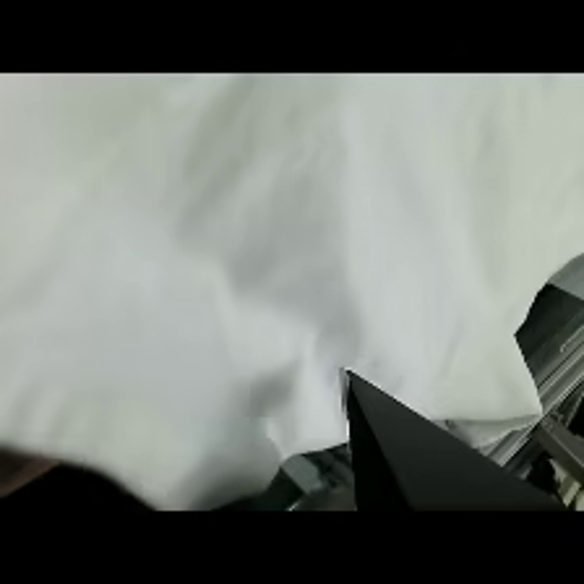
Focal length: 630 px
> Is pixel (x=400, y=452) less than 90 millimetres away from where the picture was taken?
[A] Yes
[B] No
[B]
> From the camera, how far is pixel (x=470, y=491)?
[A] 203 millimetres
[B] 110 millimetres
[B]
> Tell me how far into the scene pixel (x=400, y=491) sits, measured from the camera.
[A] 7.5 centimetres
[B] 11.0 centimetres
[B]
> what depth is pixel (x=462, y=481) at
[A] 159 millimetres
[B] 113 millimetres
[B]
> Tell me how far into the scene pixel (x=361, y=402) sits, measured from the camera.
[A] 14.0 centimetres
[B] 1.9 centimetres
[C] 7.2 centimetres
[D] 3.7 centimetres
[A]
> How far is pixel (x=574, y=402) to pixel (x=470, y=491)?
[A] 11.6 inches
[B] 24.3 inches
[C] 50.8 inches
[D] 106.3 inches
[B]
